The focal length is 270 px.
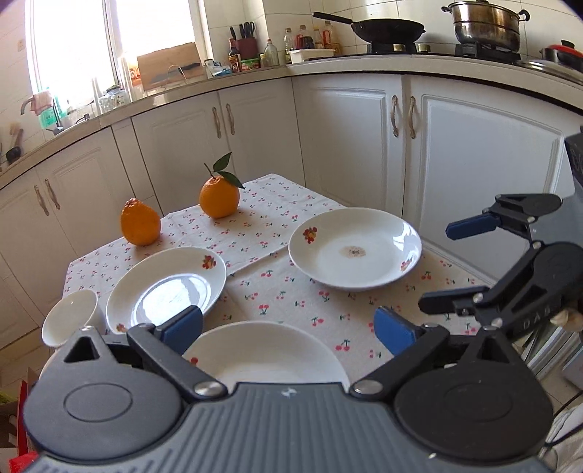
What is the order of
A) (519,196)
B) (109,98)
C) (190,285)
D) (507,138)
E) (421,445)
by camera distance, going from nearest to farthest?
1. (421,445)
2. (519,196)
3. (190,285)
4. (507,138)
5. (109,98)

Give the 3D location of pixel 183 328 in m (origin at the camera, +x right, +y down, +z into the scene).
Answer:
(-0.048, 0.038, 0.113)

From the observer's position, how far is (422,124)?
0.716 metres

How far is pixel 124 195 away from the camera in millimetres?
971

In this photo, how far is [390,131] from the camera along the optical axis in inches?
32.62

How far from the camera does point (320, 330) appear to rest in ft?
0.934

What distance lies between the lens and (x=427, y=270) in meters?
0.332

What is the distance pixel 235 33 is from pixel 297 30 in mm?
370

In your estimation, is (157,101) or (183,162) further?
(183,162)

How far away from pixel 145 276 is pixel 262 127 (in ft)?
3.301

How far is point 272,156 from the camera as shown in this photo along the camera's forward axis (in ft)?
4.194

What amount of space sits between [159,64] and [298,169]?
0.991 metres

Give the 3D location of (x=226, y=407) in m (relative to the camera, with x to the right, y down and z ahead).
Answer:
(-0.014, 0.037, 0.053)

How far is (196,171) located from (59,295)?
90.2 centimetres

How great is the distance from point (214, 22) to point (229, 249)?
5.136ft

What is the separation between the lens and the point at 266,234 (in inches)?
18.01

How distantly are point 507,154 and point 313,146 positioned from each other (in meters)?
0.902

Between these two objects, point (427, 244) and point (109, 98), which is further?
point (109, 98)

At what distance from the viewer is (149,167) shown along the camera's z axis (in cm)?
98.2

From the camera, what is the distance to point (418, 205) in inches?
34.86

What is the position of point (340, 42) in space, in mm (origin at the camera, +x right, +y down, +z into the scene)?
(312, -1216, 1279)

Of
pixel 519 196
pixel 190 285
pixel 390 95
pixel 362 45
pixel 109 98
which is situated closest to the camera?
pixel 519 196

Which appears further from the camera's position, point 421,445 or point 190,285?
point 190,285
